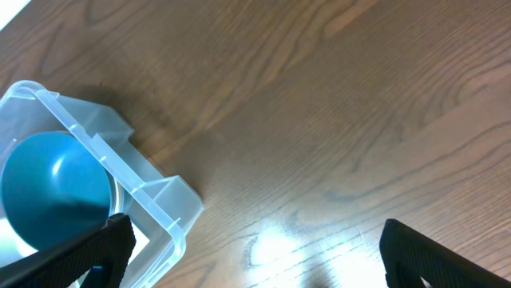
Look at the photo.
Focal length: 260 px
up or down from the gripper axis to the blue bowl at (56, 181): Down.
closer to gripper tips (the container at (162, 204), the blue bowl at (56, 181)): The container.
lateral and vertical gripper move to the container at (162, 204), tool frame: Left by 4.5 inches, down by 5.2 inches.
